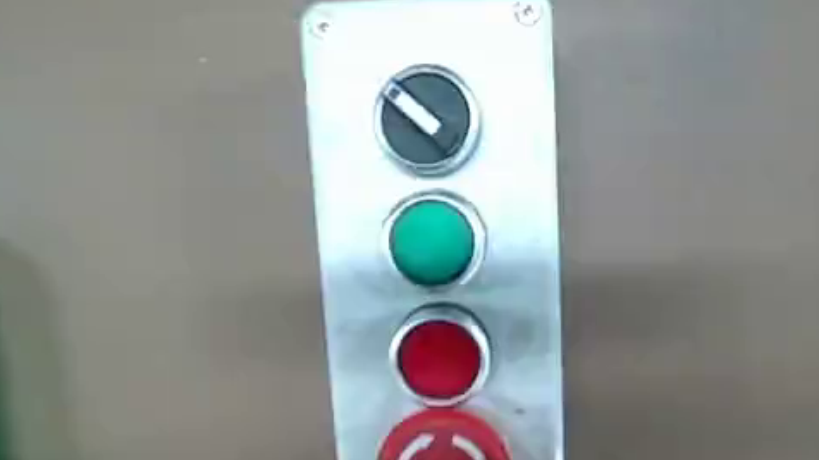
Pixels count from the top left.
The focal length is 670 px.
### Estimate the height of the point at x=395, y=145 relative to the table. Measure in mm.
79

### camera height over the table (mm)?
261

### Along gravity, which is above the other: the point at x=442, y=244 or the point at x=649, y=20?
point at x=442, y=244

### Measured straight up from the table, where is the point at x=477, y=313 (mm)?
70

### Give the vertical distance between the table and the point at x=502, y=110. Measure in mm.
68

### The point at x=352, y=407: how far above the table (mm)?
70

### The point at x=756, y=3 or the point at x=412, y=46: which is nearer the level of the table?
point at x=756, y=3

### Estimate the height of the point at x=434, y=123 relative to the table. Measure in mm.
83

